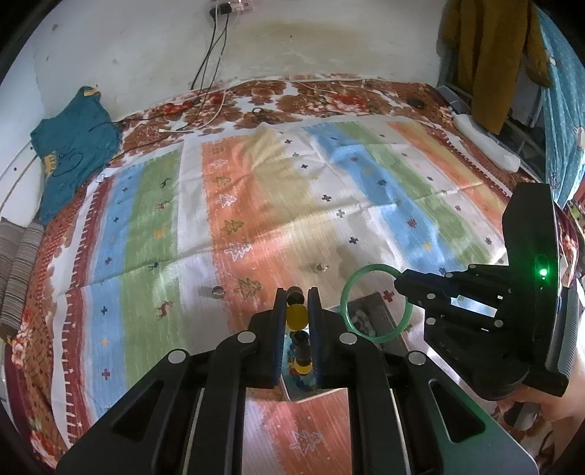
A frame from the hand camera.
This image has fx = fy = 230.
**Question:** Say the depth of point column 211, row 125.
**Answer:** 63.2 centimeters

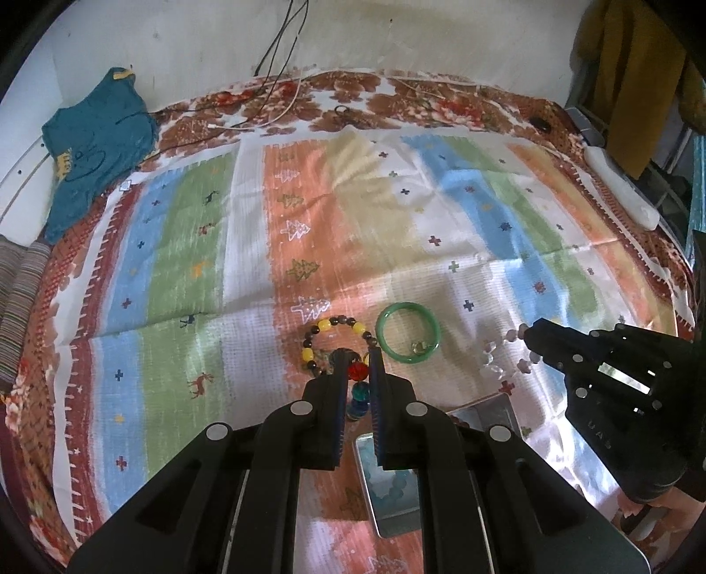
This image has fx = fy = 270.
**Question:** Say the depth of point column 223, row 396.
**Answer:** 24.0 centimeters

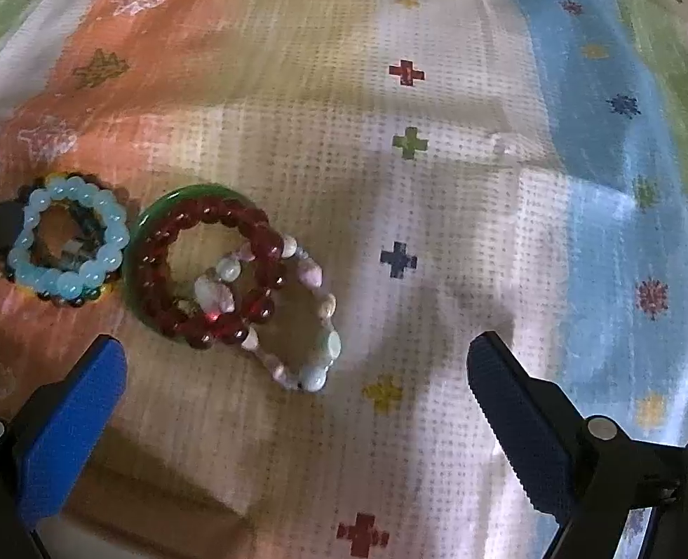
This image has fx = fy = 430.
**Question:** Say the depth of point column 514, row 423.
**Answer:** 9.2 centimeters

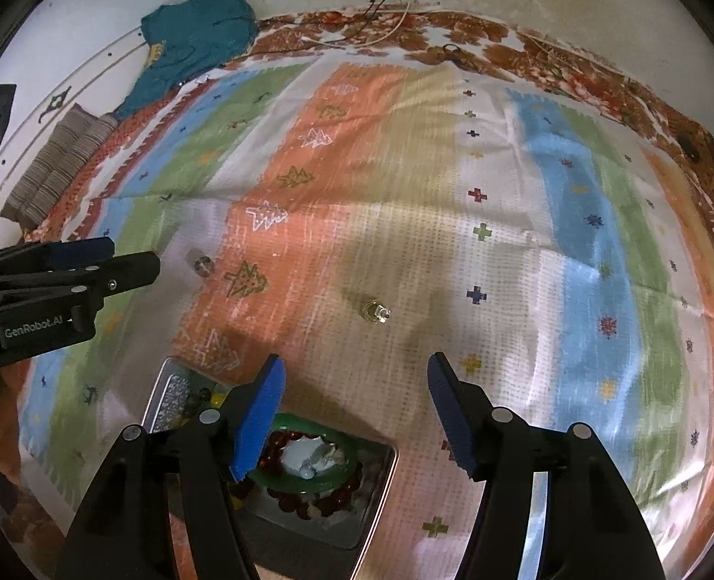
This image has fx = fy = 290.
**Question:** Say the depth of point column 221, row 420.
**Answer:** 7.4 centimeters

